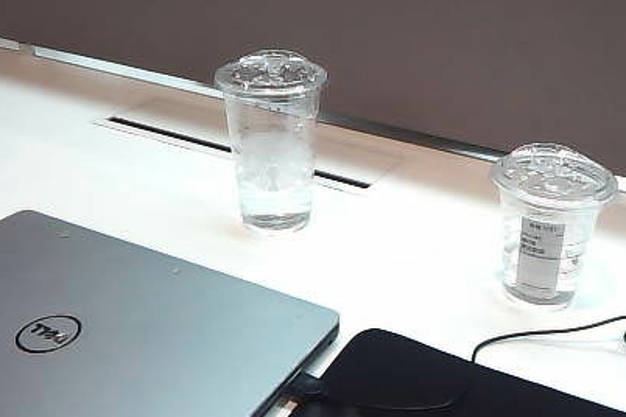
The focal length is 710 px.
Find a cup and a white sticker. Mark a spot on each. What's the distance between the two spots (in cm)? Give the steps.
Cup: pixel (556, 190), depth ≈ 51.8 cm
White sticker: pixel (539, 252), depth ≈ 53.1 cm
Difference across the image ≈ 4.8 cm
Depth difference = 53.1 - 51.8 = 1.3 cm
Total distance = sqrt(difference across the image^2 + depth difference^2) = sqrt(4.8^2 + 1.3^2) = 5.0 cm
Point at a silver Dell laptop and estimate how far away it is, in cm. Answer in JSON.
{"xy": [100, 367], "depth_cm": 44.9}
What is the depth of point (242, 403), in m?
0.426
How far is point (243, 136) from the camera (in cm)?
60.7
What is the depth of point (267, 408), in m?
0.433
